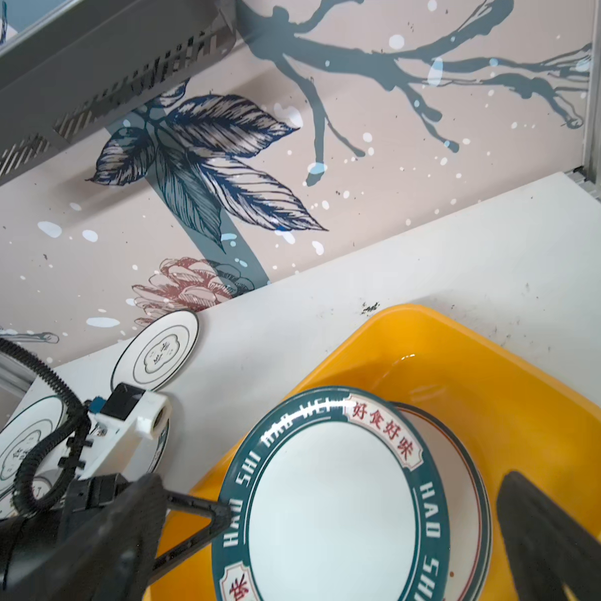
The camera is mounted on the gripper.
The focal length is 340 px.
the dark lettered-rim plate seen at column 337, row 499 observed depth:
10.2 in
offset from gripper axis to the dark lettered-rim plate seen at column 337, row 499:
right by 0.1 in / down by 6.2 in
